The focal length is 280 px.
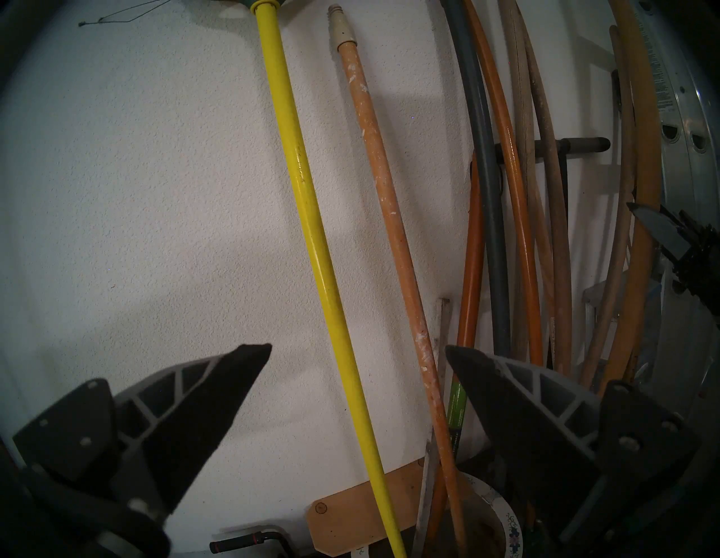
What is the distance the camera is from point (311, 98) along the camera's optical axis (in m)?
0.356

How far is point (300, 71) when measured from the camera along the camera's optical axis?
0.340 metres

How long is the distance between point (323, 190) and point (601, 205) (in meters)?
0.758

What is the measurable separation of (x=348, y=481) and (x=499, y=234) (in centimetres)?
62.2

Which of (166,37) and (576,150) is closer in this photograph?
(166,37)

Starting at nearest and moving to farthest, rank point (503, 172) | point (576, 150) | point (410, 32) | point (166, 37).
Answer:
point (166, 37)
point (410, 32)
point (503, 172)
point (576, 150)

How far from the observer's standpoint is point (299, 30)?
1.059 ft

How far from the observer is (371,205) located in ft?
1.404

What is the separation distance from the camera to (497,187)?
400mm

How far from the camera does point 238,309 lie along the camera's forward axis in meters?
0.401

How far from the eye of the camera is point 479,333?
0.592 meters

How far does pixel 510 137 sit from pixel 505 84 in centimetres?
16.9

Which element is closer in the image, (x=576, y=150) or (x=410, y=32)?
(x=410, y=32)

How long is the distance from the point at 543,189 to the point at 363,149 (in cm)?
42.2

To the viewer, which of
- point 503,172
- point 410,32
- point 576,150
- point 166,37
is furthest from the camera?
point 576,150

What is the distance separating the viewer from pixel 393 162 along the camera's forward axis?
422 mm

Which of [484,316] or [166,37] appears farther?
[484,316]

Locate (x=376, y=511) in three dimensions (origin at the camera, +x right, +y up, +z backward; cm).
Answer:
(4.2, -52.4, -54.5)

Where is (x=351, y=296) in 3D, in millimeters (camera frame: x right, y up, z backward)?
(-10, -31, -459)

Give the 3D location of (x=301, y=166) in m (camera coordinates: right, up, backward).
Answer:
(-0.060, 0.117, -0.282)

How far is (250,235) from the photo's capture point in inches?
14.92

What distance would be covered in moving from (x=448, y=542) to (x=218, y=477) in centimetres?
56.9

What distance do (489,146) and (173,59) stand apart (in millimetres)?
452
